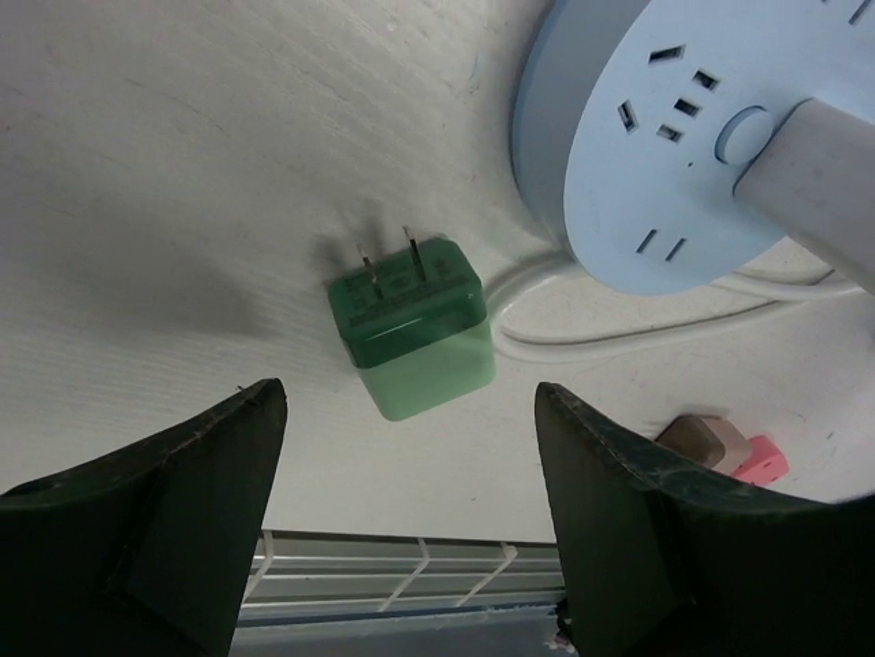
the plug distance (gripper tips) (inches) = 0.9
